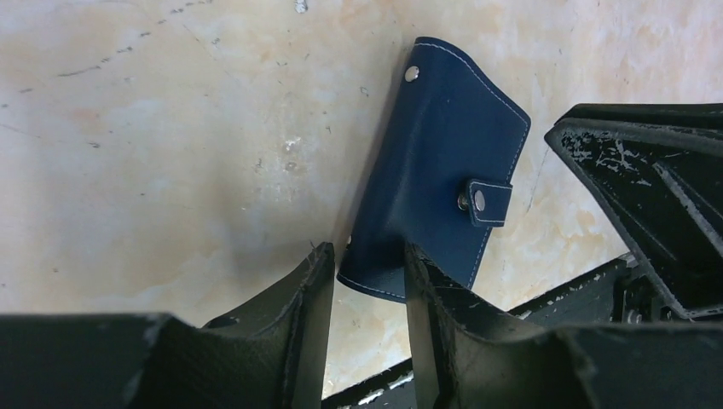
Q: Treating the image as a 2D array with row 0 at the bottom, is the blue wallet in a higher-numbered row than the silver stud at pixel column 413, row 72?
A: no
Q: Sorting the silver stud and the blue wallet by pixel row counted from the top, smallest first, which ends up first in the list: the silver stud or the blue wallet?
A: the silver stud
